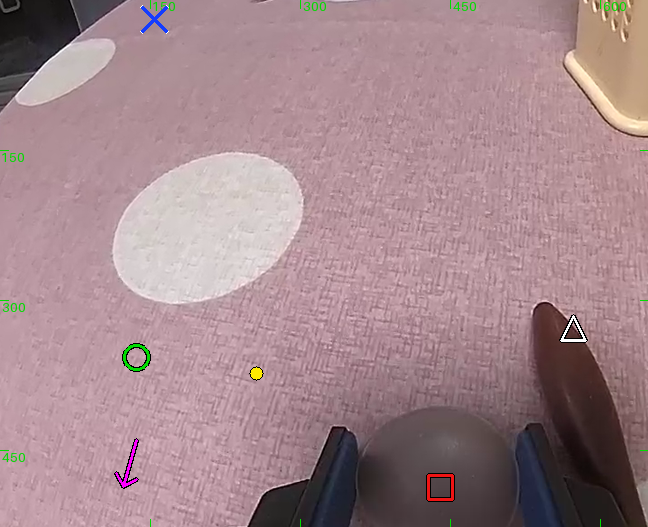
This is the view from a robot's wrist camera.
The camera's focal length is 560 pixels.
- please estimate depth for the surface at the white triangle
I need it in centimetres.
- 12.3 centimeters
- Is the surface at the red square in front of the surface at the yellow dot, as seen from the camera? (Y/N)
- Y
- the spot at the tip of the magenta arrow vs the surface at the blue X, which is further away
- the surface at the blue X
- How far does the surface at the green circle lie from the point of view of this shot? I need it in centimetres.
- 15.5 centimeters
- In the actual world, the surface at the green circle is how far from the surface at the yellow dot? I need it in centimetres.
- 3.9 centimeters
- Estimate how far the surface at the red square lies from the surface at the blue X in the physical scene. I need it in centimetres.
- 31.8 centimeters
